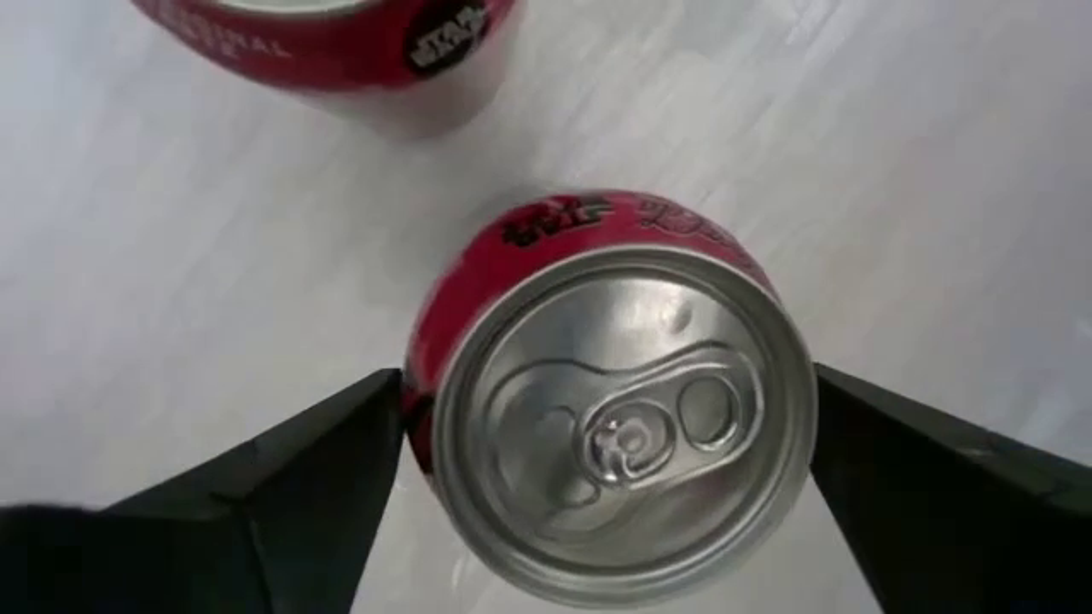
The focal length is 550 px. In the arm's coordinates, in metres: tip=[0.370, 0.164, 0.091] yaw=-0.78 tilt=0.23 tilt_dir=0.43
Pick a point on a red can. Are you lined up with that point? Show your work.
Red can: at (608, 410)
Where the gripper would land: (595, 397)
Offset right in the picture: about -0.003 m
Offset up in the picture: about 0.006 m (as if seen from straight overhead; perspective puts the point's pixel below the landing spot)
Picture right, in the arm's axes = (cos(yaw), sin(yaw)) = (cos(-0.78), sin(-0.78)) = (0.711, -0.703)
Picture up, in the arm's axes = (-sin(yaw), cos(yaw)) = (0.703, 0.711)
Move = offset right * picture right + offset up * picture up = -0.003 * (0.711, -0.703) + 0.006 * (0.703, 0.711) = (0.002, 0.006) m
New position = tip + move = (0.370, 0.164) + (0.002, 0.006) = (0.372, 0.170) m
Length of the move = sqrt(0.002^2 + 0.006^2) = 0.006 m
Lined up (within 0.02 m)? 0.006 < 0.02, so yes
